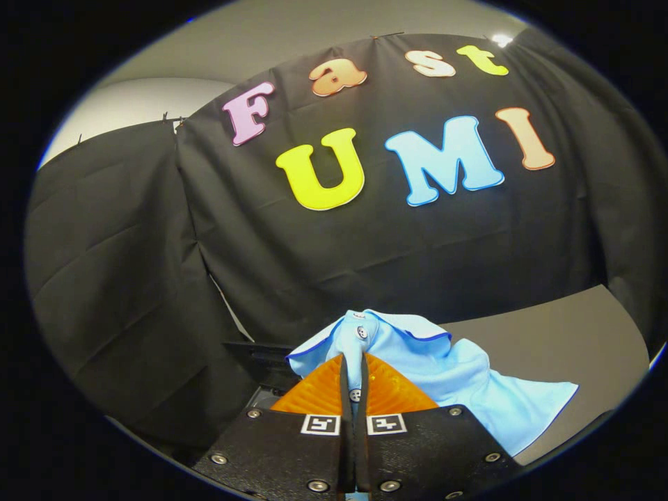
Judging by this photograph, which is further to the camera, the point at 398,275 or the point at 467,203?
the point at 398,275

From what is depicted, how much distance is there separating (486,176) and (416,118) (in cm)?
33.5

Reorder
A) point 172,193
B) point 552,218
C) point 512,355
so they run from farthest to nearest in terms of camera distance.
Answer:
point 172,193 > point 552,218 > point 512,355

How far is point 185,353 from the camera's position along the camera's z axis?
0.68 m

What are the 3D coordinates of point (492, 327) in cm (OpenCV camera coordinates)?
(21.2, 11.9, 23.7)

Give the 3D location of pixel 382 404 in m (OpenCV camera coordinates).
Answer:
(0.019, 0.078, 0.077)

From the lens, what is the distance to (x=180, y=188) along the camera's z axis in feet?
2.78

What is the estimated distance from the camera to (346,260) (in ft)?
2.83

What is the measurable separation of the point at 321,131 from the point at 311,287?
2.313ft

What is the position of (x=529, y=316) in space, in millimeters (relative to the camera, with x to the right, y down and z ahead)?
(262, 102, 211)

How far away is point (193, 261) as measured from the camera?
0.84 m

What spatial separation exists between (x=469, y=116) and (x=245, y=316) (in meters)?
1.27

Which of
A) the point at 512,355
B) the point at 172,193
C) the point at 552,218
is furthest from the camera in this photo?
the point at 172,193

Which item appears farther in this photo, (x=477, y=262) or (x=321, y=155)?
(x=321, y=155)

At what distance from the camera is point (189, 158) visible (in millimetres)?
837

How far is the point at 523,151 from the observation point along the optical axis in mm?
511

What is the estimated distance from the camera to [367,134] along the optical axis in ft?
2.35

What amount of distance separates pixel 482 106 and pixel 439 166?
0.35 m

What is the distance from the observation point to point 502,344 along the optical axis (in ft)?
0.65

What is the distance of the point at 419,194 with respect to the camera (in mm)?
723

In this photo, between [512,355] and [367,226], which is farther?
[367,226]

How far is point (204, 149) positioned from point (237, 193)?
1.134 feet

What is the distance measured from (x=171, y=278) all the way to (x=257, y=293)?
0.39m
